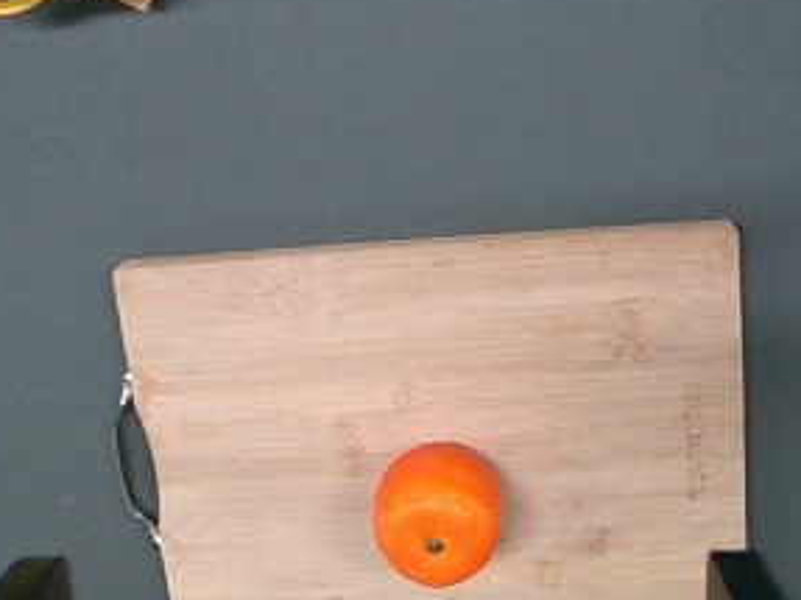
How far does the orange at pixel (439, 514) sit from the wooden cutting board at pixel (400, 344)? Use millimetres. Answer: 92 mm
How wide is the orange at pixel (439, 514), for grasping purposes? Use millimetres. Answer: 67 mm
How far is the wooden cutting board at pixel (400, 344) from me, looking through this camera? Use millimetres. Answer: 578 mm
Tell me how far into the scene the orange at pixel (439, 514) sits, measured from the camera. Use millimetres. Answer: 540 mm
